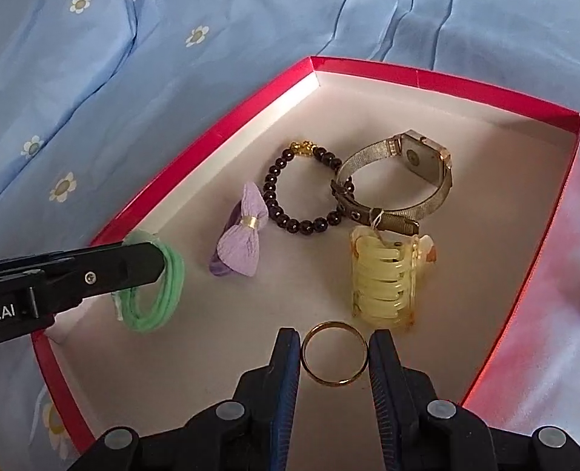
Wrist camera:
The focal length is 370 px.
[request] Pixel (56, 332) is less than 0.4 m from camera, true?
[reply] Yep
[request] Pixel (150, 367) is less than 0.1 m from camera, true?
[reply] Nope
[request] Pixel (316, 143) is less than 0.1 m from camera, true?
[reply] Nope
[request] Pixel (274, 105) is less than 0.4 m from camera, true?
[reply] Yep
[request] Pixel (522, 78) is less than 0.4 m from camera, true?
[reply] Yep
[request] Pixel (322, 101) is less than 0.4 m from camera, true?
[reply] Yep
